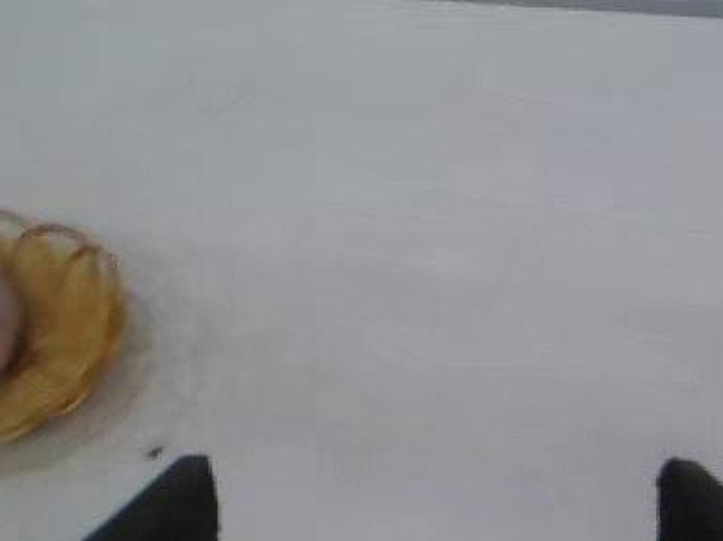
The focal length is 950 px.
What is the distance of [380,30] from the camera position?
1.813 feet

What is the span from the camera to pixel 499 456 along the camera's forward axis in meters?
0.38

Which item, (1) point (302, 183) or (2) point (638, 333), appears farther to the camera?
(1) point (302, 183)

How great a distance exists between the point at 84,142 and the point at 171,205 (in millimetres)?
77

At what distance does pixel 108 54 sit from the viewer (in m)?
0.58

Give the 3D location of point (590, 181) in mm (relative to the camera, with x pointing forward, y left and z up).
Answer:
(451, -110, 43)

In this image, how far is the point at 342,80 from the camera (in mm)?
528

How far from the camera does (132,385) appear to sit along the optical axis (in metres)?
0.43

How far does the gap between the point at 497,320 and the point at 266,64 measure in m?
0.22

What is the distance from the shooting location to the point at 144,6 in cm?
60.2

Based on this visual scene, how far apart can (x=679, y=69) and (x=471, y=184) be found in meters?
0.13

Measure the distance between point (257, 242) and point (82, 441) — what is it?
12.0 cm

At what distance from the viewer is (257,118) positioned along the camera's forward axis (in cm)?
52.1

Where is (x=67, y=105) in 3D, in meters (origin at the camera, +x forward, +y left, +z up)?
(0.553, 0.163, 0.093)

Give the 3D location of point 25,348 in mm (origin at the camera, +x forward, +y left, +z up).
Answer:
(419, 142, -33)

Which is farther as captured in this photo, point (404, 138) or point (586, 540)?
point (404, 138)

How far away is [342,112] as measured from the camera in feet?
1.68

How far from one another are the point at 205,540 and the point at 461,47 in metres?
0.45

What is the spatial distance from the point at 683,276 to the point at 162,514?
34.6 cm

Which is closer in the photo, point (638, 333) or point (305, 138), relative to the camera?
point (638, 333)

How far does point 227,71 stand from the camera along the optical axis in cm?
54.9
